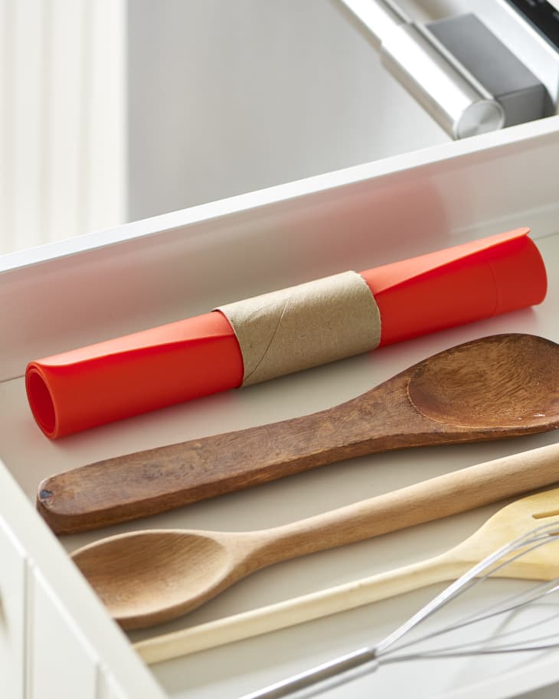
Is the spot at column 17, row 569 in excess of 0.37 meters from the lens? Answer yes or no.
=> Yes.
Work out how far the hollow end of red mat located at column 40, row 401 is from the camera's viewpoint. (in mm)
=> 1049 millimeters.
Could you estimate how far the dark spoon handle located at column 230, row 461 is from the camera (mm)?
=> 997 millimeters.
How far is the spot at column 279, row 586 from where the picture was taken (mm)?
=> 949 millimeters.
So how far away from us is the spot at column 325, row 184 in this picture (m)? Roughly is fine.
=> 1.13 meters.
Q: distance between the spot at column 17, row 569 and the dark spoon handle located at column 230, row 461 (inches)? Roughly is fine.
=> 6 inches.
